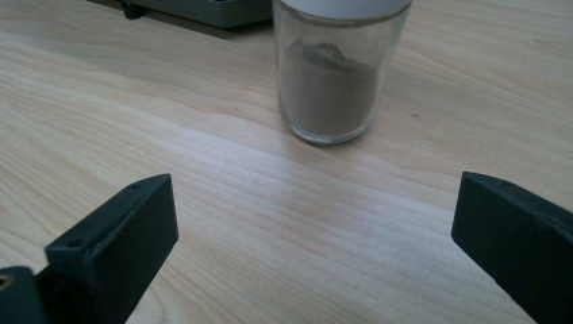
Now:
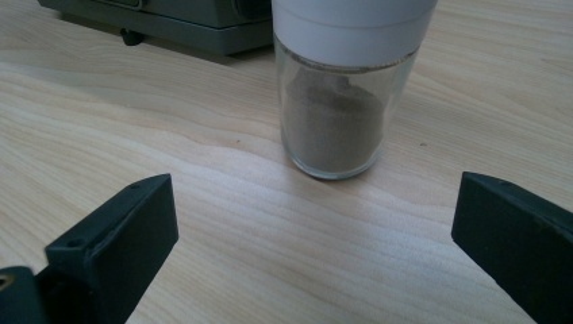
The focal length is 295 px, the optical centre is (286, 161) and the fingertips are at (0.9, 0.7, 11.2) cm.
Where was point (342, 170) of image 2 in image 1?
[336, 134]
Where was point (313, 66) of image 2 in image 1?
[310, 21]
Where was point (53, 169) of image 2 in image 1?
[55, 132]
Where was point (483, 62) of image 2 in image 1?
[476, 41]
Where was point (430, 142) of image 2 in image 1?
[422, 113]
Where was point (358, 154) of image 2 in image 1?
[352, 117]
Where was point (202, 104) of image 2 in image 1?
[201, 75]
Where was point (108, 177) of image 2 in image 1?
[109, 140]
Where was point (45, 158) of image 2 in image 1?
[47, 122]
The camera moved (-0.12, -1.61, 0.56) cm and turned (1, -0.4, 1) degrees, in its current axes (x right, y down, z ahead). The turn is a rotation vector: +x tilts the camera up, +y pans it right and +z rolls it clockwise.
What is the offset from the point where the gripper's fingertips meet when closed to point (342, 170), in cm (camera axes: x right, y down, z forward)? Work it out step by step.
In image 1: (336, 134)
Lens distortion: small
With the camera's turn undone = (336, 134) rotated by (-1, 0.4, -1) degrees = (338, 138)
Disparity in y = 138 − 170 = -32 px
Pixels from centre = 138 − 161 = -23 px
Depth = (focal length × move down − pixels from centre × move ahead) / disparity = (295 × (-1.61) − (-23) × 0.56) / (-32) = (-474.95 − (-12.88)) / (-32) = -462.07 / (-32) = 14.4 cm
Right of the camera = (x − centre x) × depth / focal length = (342 − 286) × 14.4 / 295 = 2.7 cm
Down from the camera = (y − centre y) × depth / focal length = (170 − 161) × 14.4 / 295 = 0.4 cm
Offset = (right, down, depth) − fingertips = (2.7, 0.4, 14.4) − (0.9, 0.7, 11.2) = (1.8, -0.3, 3.2) cm
If I closed now, would that point be between the fingertips? no
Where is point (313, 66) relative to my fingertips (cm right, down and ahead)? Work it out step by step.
In image 1: (310, 21)
Lens distortion: small
With the camera's turn undone = (310, 21) rotated by (-1, 0.4, -1) degrees = (309, 27)
Disparity in y = 27 − 66 = -39 px
Pixels from centre = 27 − 161 = -134 px
Depth = (focal length × move down − pixels from centre × move ahead) / disparity = (295 × (-1.61) − (-134) × 0.56) / (-39) = (-474.95 − (-75.04)) / (-39) = -399.91 / (-39) = 10.3 cm
Right of the camera = (x − centre x) × depth / focal length = (313 − 286) × 10.3 / 295 = 0.9 cm
Down from the camera = (y − centre y) × depth / focal length = (66 − 161) × 10.3 / 295 = -3.3 cm
Offset = (right, down, depth) − fingertips = (0.9, -3.3, 10.3) − (0.9, 0.7, 11.2) = (0.0, -4.0, -0.9) cm
If I closed now, would that point be between the fingertips? no
